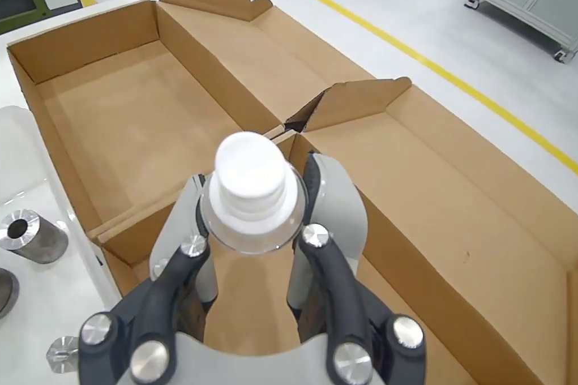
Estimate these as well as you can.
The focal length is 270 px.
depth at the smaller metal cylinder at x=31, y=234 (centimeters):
23.3
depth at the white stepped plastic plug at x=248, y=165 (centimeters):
8.4
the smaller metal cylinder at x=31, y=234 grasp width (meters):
0.039
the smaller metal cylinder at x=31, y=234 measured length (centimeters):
6.1
